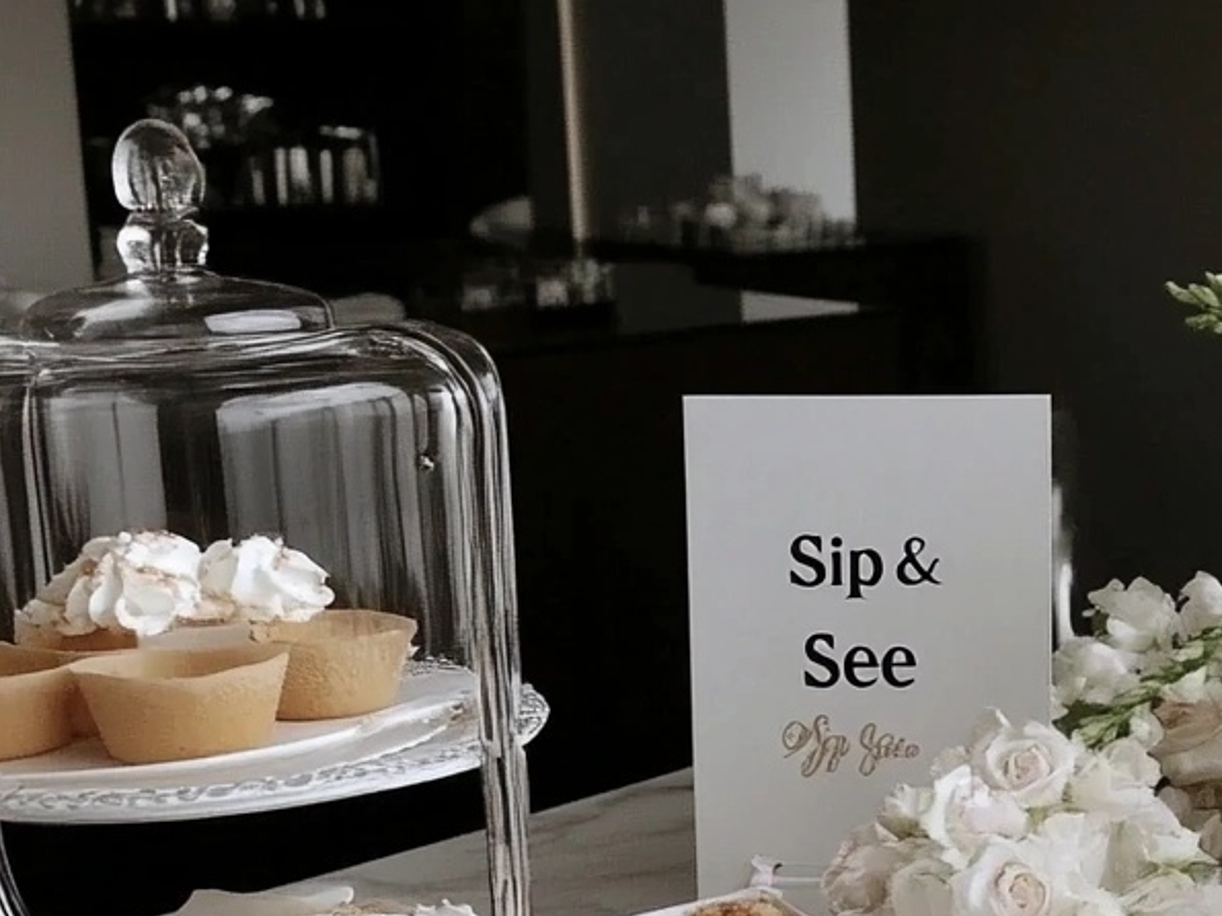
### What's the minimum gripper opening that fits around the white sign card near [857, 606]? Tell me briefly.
The breadth of the white sign card near [857, 606] is about 0.14 m.

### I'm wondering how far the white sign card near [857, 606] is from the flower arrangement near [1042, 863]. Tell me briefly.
Straight-line distance, the flower arrangement near [1042, 863] to the white sign card near [857, 606]: 0.22 m.

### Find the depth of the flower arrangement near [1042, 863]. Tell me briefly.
Measured from the camera, the flower arrangement near [1042, 863] is 1.10 m away.

